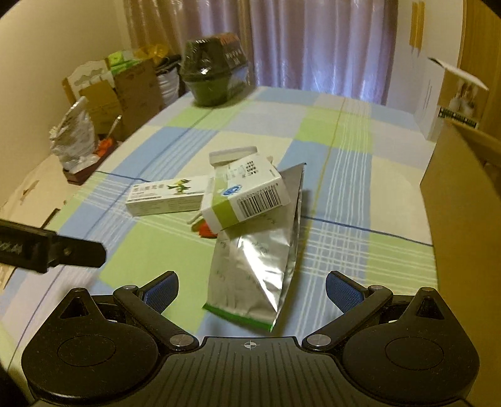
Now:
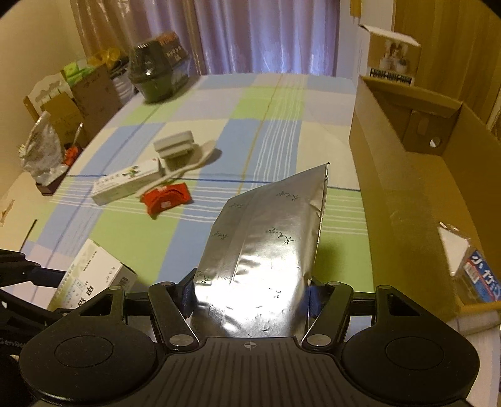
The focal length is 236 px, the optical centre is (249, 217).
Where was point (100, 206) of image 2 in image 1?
[133, 217]
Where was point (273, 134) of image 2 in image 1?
[343, 165]
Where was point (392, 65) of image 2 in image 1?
[461, 106]
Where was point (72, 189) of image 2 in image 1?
[101, 188]
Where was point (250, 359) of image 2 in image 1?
on the gripper
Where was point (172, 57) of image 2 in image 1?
[231, 60]
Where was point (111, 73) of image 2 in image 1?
[156, 69]
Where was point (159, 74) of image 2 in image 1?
[215, 75]
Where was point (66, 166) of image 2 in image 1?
[97, 157]
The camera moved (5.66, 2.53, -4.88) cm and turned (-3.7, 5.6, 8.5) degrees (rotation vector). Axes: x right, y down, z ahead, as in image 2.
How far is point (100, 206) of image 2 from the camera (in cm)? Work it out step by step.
Match in image 1: (133, 217)
Lens distortion: too large to triangulate
Estimated depth ~ 33.5 cm
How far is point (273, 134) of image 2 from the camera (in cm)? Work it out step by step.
Match in image 1: (343, 165)
Lens distortion: too large to triangulate
Estimated depth ~ 39.9 cm
